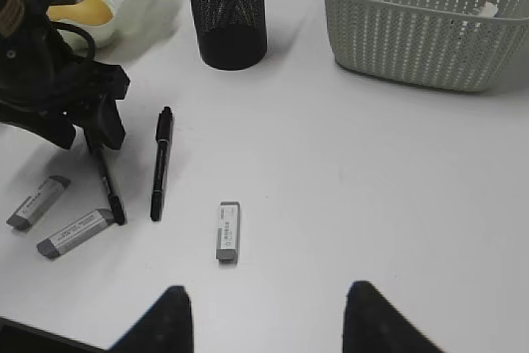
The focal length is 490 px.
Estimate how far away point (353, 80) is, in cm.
50.1
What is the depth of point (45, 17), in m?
0.313
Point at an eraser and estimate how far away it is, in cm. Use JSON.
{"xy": [39, 201], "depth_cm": 40.7}
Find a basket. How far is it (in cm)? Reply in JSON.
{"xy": [435, 44], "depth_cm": 44.1}
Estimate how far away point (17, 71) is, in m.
0.306
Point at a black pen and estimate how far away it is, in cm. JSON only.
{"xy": [165, 120], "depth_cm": 46.3}
